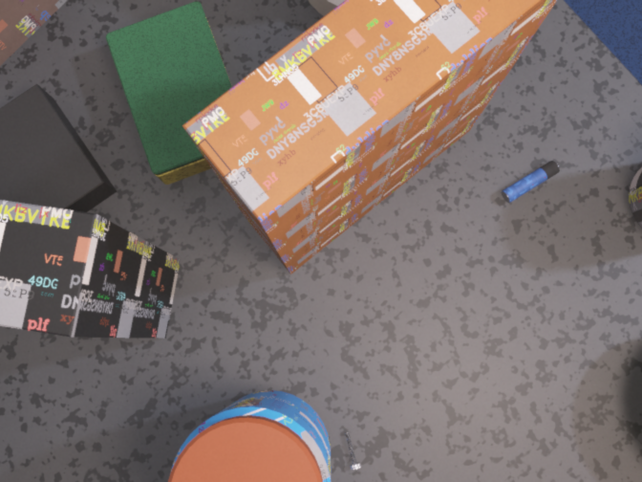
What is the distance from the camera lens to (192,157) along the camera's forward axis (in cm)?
44.6

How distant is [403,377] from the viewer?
1.490ft

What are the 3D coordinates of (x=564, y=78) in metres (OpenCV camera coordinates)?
(0.185, -0.124, 0.487)

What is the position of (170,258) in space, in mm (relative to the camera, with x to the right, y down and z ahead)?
(-105, 12, 441)

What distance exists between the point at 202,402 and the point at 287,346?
72 mm

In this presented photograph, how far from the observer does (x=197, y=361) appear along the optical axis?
45.8cm

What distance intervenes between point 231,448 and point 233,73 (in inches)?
11.58

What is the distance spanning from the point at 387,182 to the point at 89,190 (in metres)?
0.21

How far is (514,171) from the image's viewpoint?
476 millimetres

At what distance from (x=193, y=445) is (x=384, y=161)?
175 millimetres

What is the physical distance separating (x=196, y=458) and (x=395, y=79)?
0.667 ft

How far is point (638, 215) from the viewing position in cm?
45.7

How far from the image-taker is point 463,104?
363 millimetres

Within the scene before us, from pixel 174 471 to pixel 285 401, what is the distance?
0.320ft

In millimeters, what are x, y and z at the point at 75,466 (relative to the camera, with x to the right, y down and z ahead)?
(-174, 160, 447)

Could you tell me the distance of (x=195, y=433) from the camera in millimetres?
332

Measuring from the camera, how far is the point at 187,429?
45.0 cm

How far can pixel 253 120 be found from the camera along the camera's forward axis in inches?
10.46
